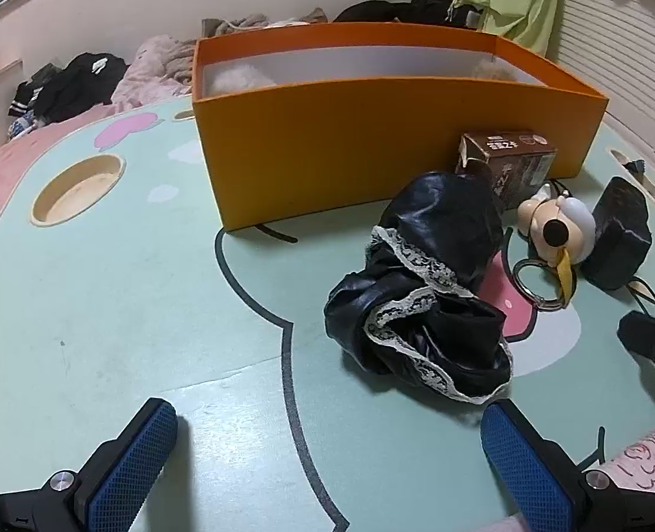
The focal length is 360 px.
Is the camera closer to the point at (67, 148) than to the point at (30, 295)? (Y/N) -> N
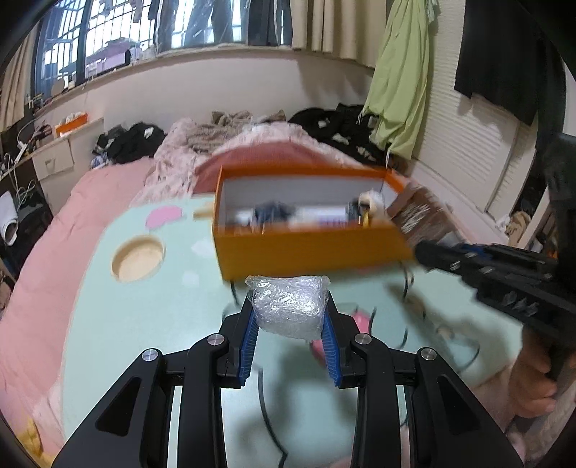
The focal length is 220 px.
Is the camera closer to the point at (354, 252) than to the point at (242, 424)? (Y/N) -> N
